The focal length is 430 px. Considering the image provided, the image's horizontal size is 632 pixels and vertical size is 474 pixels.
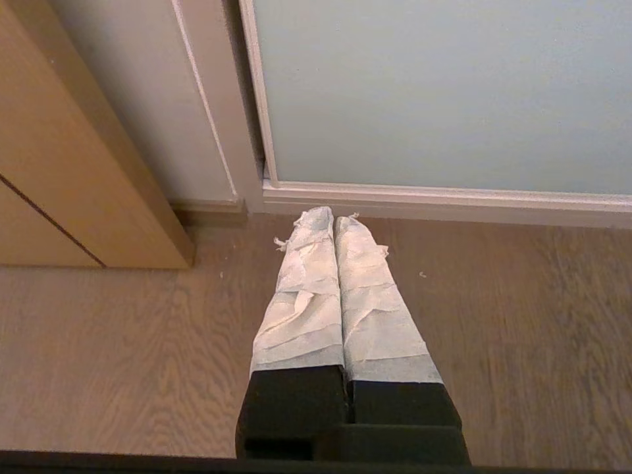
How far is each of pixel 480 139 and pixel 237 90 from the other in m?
0.355

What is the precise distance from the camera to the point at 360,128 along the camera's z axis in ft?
2.033

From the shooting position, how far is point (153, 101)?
53.9 cm

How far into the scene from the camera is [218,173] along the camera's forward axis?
0.684 metres

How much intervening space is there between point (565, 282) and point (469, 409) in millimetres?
288

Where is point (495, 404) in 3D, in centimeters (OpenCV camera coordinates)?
(27.8, 26.1, 67.7)

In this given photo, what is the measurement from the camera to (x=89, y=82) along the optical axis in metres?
0.399

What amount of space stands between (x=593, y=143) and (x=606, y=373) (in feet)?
1.193

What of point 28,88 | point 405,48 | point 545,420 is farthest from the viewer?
point 545,420

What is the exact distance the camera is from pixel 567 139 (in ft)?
2.069

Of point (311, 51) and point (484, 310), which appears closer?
point (311, 51)

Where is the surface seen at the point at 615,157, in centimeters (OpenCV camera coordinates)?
(44.6, -11.8, 66.6)

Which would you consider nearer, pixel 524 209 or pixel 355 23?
pixel 355 23

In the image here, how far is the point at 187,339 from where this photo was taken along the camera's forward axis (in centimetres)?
70.7

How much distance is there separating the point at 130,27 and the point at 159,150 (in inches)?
8.28

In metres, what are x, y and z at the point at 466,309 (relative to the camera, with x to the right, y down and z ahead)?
(0.255, 0.123, 0.743)

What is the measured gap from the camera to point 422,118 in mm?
598

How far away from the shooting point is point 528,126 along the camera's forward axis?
60.9 centimetres

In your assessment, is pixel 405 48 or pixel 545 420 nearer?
pixel 405 48

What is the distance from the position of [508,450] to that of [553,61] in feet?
1.770

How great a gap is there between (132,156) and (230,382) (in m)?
0.385

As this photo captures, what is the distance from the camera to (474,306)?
2.448ft

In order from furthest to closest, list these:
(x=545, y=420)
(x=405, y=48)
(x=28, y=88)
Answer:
(x=545, y=420), (x=405, y=48), (x=28, y=88)
